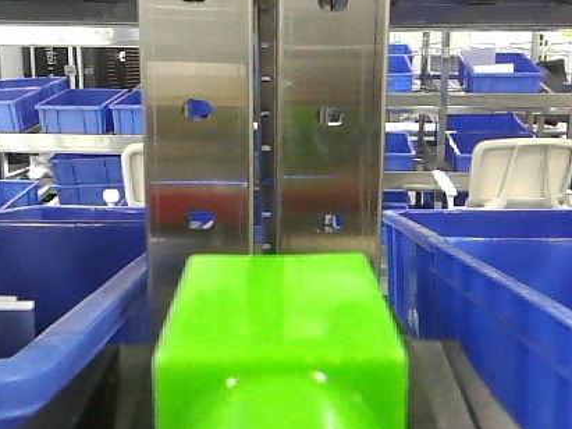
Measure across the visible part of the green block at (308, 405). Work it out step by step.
True span ≈ 3.2 cm
Endpoints: (156, 405), (405, 405)
Span in the image = 405 − 156 = 249 px
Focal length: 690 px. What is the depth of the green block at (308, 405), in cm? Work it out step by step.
Depth = focal length × true span / span in the image = 690 × 3.2 / 249 = 8.9 cm
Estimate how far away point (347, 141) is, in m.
0.313
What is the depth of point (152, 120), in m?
0.289
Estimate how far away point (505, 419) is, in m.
0.094
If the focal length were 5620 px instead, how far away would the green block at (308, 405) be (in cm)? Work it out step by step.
Depth = focal length × true span / span in the image = 5620 × 3.2 / 249 = 72.2 cm
